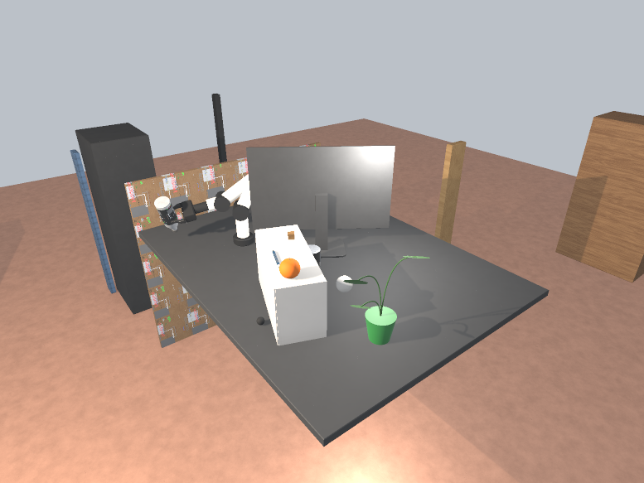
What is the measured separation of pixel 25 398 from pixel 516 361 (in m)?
2.599

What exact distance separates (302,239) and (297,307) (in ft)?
1.073

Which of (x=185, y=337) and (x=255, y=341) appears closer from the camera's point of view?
(x=255, y=341)

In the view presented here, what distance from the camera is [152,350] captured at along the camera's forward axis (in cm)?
257.7

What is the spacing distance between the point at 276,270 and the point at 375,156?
2.315 feet

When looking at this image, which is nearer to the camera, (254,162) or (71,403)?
(254,162)

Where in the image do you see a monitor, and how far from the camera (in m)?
(321,190), 1.938 m

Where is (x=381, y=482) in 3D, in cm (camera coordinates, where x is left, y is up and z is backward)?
(-24.9, -100.7, -186.3)

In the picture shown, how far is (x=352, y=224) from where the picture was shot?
6.635 ft

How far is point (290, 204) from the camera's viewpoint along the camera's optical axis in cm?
196.3

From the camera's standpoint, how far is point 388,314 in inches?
58.67

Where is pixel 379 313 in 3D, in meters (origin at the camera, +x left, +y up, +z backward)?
(-0.191, -0.241, -1.494)

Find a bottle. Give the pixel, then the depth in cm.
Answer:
(167, 212), 196.1 cm

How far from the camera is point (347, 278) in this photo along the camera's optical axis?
1740 mm

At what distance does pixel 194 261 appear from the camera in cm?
198.2

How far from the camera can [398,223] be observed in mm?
2319

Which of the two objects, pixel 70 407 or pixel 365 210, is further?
pixel 70 407

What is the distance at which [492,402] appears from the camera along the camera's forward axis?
2235 millimetres

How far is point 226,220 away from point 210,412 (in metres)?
0.961
